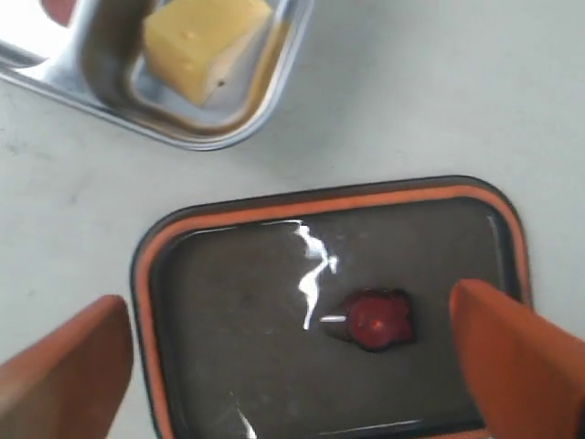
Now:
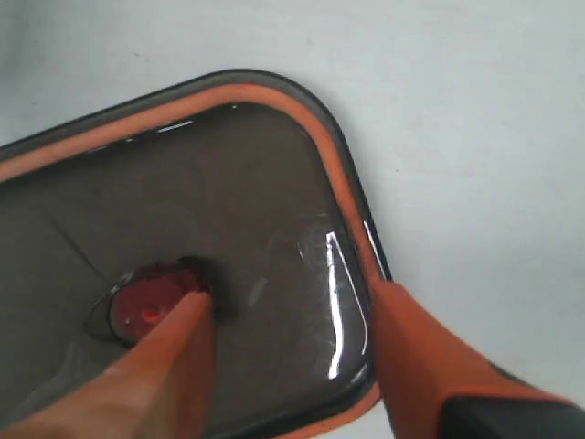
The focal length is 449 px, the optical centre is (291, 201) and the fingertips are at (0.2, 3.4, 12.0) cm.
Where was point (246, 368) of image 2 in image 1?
[416, 379]
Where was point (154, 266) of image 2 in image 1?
[376, 292]
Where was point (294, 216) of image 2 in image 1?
[478, 277]
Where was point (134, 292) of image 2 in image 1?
[367, 305]
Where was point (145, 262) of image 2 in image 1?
[370, 287]
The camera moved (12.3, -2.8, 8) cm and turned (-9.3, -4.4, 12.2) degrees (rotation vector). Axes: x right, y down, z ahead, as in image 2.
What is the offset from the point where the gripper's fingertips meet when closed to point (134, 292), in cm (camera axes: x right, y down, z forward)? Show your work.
Match in image 1: (367, 305)
Lens distortion: small
With the camera's turn undone = (367, 305) rotated by (9.3, 4.4, -12.2) degrees = (413, 210)
Parallax in x = 413 − 134 = 279 px
Pixels from centre = 413 − 291 = 122 px
Depth = (focal length × move right − pixels from centre × move ahead) / parallax = (449 × 12.3 − 122 × 8) / 279 = (5522.7 − 976) / 279 = 4546.7 / 279 = 16.3 cm
Right of the camera = (x − centre x) × depth / focal length = (134 − 291) × 16.3 / 449 = -5.7 cm
Down from the camera = (y − centre y) × depth / focal length = (292 − 201) × 16.3 / 449 = 3.3 cm
From the fingertips = (right, down, depth) − fingertips = (-5.7, 3.3, 16.3) − (0.2, 3.4, 12.0) = (-5.9, -0.1, 4.3) cm
Would closing now pinch that exact spot? no
